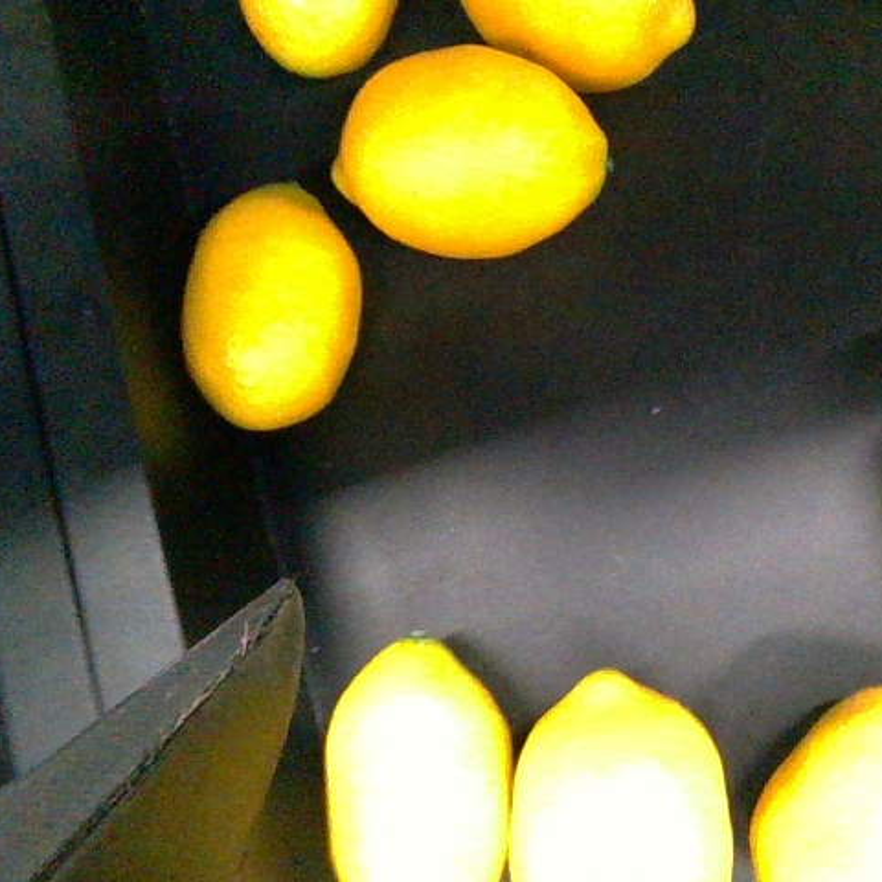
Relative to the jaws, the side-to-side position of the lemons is 0.031 m left.
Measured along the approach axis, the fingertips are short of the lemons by 0.162 m.
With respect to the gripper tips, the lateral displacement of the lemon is 0.012 m right.
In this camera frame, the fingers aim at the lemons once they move up.
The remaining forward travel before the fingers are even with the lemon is 0.046 m.
